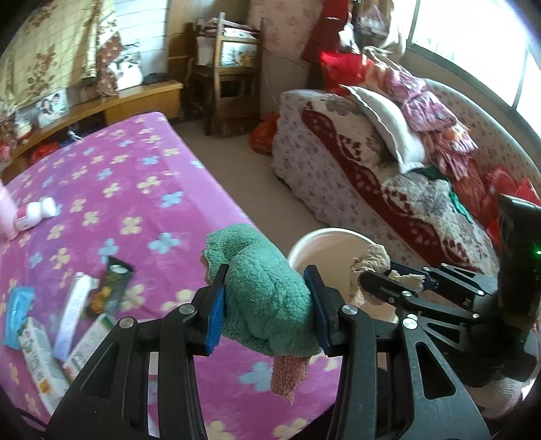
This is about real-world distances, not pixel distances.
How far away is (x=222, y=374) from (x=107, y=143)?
61.6 cm

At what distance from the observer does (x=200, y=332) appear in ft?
0.23

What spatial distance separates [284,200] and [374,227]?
1.586 feet

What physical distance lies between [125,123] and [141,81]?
98.6cm

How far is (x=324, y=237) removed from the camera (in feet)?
1.48

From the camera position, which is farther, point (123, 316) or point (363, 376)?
point (123, 316)

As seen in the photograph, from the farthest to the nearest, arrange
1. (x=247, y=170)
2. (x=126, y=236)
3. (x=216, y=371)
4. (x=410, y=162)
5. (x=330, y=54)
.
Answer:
(x=247, y=170)
(x=330, y=54)
(x=410, y=162)
(x=126, y=236)
(x=216, y=371)

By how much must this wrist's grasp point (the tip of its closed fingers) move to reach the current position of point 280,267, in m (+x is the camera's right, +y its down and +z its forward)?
(0.007, -0.011, -0.025)

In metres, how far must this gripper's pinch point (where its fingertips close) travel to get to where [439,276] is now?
0.15

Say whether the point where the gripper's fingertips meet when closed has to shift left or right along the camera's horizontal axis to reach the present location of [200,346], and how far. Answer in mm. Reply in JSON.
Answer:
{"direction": "left", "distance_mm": 25}

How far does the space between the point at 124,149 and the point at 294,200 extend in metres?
0.81

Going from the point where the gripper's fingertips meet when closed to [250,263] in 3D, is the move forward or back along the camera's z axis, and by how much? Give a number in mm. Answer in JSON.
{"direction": "back", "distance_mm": 27}

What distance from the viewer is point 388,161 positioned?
0.64 meters

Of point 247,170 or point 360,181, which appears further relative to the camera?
point 247,170

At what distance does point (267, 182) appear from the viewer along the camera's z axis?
111.2 cm

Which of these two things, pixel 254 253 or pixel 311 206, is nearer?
pixel 254 253

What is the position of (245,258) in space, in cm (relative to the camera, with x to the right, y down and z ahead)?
(-1.2, 1.9, 10.7)

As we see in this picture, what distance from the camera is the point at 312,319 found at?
0.09m

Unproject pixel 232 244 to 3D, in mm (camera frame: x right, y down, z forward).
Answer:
(-23, 15, 132)

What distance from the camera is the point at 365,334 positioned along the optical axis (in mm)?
62

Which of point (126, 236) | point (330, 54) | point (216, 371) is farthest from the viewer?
point (330, 54)

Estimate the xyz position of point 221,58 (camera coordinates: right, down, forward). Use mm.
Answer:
(-296, -1040, 1009)

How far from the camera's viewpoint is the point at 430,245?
49.5 centimetres

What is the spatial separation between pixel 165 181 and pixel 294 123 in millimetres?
654

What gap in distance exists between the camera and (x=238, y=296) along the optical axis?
0.10m

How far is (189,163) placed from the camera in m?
0.40

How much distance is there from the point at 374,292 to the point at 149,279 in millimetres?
251
